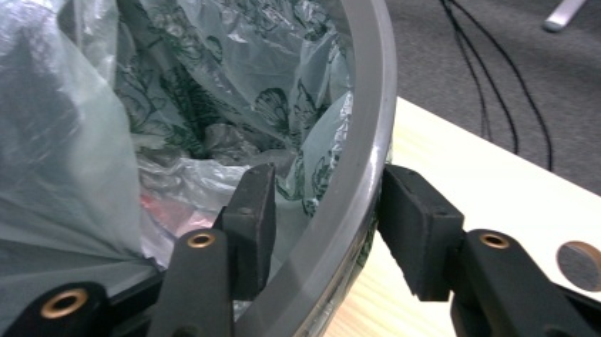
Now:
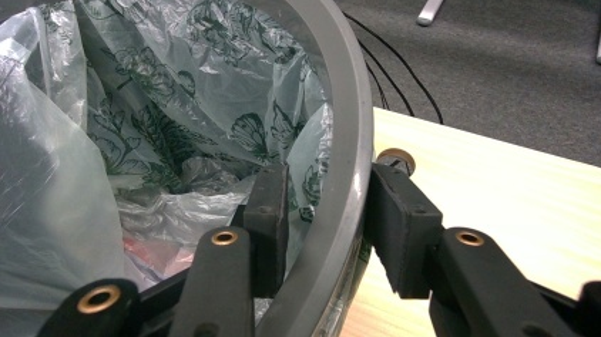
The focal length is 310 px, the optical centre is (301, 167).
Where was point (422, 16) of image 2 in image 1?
[551, 19]
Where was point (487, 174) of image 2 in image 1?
out of view
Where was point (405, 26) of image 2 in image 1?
[526, 28]
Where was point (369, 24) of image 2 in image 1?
[482, 20]
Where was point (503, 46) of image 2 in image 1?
out of view
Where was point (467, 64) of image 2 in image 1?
[599, 89]
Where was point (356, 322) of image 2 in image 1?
out of view
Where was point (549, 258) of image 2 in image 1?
out of view
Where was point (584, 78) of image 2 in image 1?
out of view
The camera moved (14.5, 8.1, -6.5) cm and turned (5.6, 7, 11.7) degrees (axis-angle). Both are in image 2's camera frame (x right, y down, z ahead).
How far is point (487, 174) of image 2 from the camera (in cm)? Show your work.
Same point in image 1: out of view, so can't triangulate
Depth by eye: about 38.2 cm
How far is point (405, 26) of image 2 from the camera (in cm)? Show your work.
Same point in image 1: (526, 28)
Lens distortion: small
Corrected for the turn = (526, 28) rotated by (-5.6, -7, -11.7) degrees = (440, 37)
Disparity in x = 440 - 405 = 35 px
Pixels from centre = 440 - 301 = 139 px
Depth = (focal length * move right - pixels from centre * move ahead) / disparity = (310 * 14.5 - 139 * (-6.5)) / 35 = (4495 - (-903.5)) / 35 = 5398.5 / 35 = 154.2 cm
